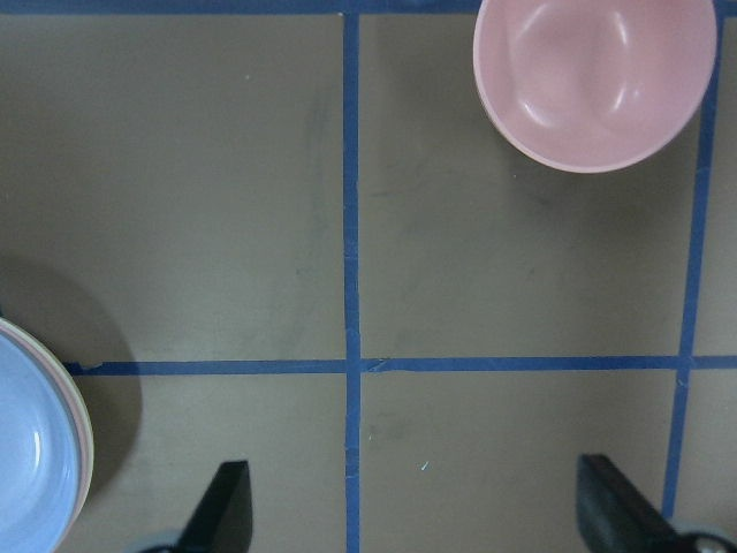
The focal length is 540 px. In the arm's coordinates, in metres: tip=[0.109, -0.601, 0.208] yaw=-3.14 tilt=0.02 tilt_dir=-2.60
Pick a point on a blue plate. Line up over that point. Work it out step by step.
Blue plate: pixel (39, 457)
Where the gripper would land: (382, 329)
Gap right in the picture: about -0.244 m
Gap up in the picture: about -0.087 m
Picture right, in the arm's axes = (cos(yaw), sin(yaw)) = (cos(-3.14), sin(-3.14)) = (-1.000, -0.002)
Picture up, in the arm's axes = (-sin(yaw), cos(yaw)) = (0.002, -1.000)
Move = gap right * picture right + gap up * picture up = -0.244 * (-1.000, -0.002) + (-0.087) * (0.002, -1.000) = (0.244, 0.087) m
New position = tip + move = (0.109, -0.601) + (0.244, 0.087) = (0.353, -0.514) m
Length of the move = sqrt(0.244^2 + 0.087^2) = 0.259 m
Lined up before the move (within 0.02 m)? 0.259 >= 0.02, so no
